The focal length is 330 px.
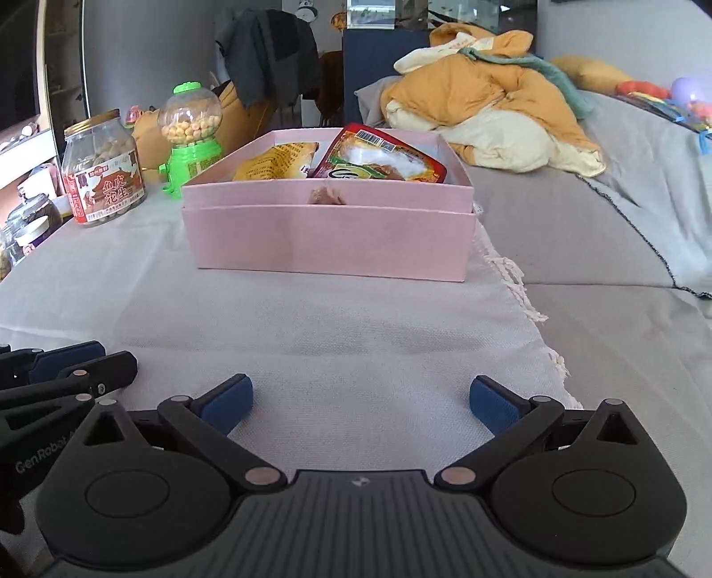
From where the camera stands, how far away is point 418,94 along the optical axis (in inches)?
34.12

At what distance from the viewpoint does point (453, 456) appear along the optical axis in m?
0.126

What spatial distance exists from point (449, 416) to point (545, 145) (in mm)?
799

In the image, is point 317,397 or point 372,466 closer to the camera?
point 372,466

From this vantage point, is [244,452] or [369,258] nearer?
[244,452]

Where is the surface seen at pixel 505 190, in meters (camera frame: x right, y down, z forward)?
(0.285, -0.217, 0.585)

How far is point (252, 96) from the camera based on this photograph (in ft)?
3.771

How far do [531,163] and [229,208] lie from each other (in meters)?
0.699

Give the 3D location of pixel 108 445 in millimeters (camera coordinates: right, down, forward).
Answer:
(-56, 32, 53)

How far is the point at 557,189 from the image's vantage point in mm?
606

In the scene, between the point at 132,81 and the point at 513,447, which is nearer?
the point at 513,447

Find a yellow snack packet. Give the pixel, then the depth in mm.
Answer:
(278,166), 242 mm

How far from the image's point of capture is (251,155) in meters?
0.301

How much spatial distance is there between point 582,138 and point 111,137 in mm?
1040

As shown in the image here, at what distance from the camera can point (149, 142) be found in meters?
1.259

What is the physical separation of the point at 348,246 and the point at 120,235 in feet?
0.898

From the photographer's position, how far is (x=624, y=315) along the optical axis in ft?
1.039

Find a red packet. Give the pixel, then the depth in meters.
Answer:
(385,158), 0.256 meters

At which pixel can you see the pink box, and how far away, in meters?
(327, 242), 0.211 meters

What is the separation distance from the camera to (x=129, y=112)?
2.321 meters
